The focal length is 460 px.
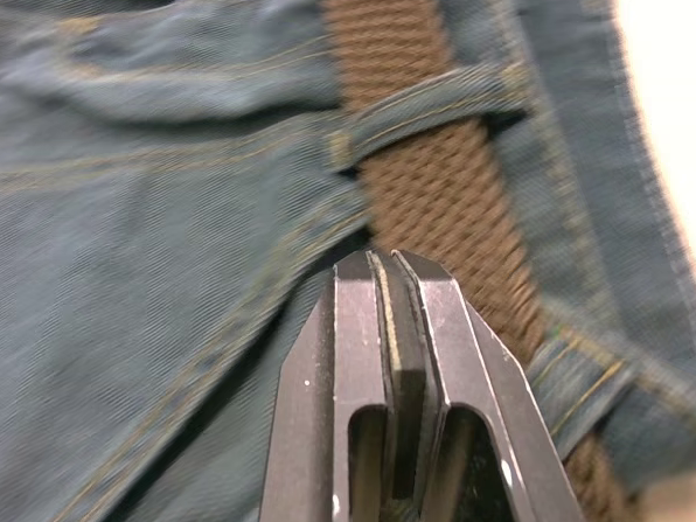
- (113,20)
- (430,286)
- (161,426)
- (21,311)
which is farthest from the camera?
(113,20)

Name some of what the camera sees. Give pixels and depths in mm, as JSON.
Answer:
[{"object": "belt", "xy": [435, 196], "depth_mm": 121}]

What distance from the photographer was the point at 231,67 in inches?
6.71

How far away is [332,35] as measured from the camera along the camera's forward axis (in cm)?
16.5

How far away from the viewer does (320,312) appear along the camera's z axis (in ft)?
0.227

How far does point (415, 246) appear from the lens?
11.1 cm

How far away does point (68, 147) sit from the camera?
179 millimetres

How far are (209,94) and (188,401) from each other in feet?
0.357

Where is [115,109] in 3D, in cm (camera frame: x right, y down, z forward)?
(-9.0, -5.8, 17.5)

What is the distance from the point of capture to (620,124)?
0.142m

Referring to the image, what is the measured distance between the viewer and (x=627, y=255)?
123 mm

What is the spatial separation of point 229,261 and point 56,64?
5.12 inches

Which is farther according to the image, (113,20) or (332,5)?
(113,20)

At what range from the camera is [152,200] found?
160mm

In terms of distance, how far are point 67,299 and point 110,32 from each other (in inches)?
4.82

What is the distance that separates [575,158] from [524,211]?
0.027m

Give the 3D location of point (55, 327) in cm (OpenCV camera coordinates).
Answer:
(-9.3, 2.1, 14.4)
